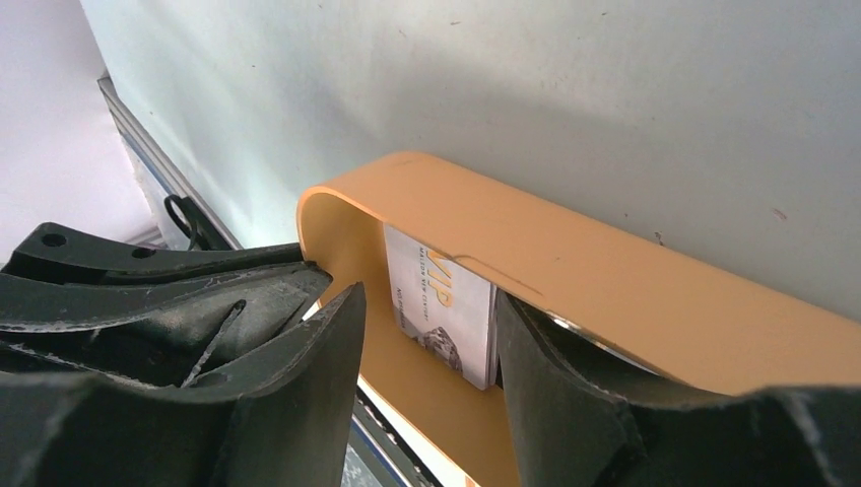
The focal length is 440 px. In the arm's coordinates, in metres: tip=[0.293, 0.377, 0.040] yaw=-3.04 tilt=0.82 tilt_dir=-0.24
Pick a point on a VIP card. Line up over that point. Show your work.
VIP card: at (442, 305)
Where the gripper would land: (448, 280)
Offset right in the picture ≈ -0.003 m
Offset up in the picture ≈ -0.016 m
Picture right, in the arm's axes = (cos(yaw), sin(yaw)) = (cos(-3.04), sin(-3.04)) = (-0.995, -0.101)
Picture up, in the arm's axes = (-sin(yaw), cos(yaw)) = (0.101, -0.995)
Move = offset right * picture right + offset up * picture up = -0.003 * (-0.995, -0.101) + (-0.016) * (0.101, -0.995) = (0.001, 0.016) m
New position = tip + move = (0.293, 0.377) + (0.001, 0.016) = (0.294, 0.393) m
Length of the move = sqrt(0.001^2 + 0.016^2) = 0.016 m
Lined up to begin with (within 0.02 m)? 0.016 < 0.02, so yes
